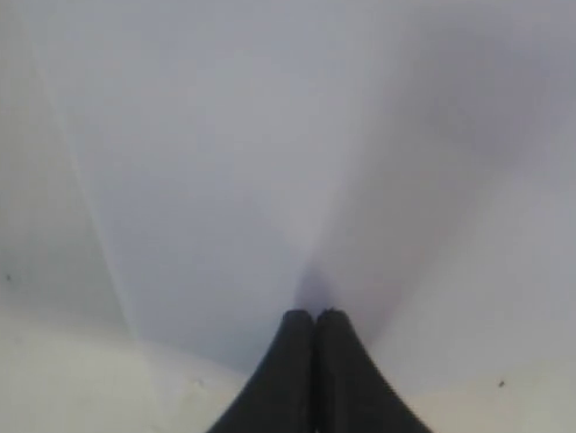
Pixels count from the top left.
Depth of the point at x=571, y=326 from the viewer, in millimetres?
127 millimetres
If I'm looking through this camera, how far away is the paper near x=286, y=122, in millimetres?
116 millimetres
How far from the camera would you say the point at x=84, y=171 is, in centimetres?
11.6 centimetres
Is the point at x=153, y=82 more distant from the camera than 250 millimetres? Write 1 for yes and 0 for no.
0
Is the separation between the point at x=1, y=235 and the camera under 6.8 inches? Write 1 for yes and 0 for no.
1
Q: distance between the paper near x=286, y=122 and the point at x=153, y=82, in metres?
0.027 metres
